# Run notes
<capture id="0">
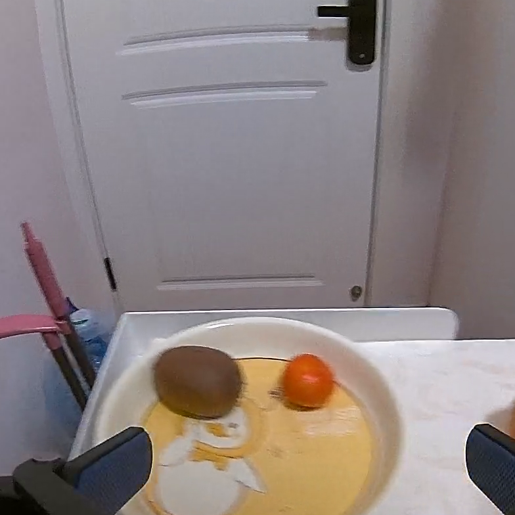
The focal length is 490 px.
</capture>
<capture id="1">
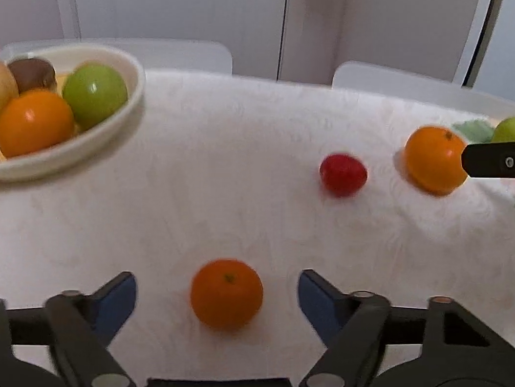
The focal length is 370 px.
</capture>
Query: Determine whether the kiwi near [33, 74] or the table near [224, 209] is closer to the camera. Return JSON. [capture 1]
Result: {"result": "table"}
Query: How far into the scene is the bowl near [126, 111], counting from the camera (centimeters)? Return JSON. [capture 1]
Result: {"result_cm": 26.5}
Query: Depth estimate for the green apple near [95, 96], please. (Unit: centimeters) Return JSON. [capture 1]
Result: {"result_cm": 26.0}
